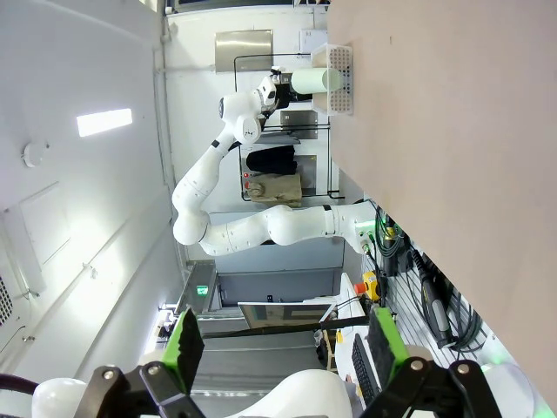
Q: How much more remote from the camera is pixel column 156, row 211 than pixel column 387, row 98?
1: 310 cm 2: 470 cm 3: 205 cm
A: 1
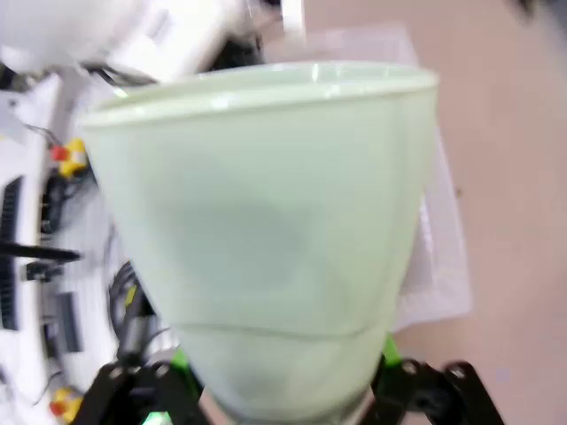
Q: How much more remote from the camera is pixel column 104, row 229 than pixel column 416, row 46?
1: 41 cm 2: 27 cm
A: 2
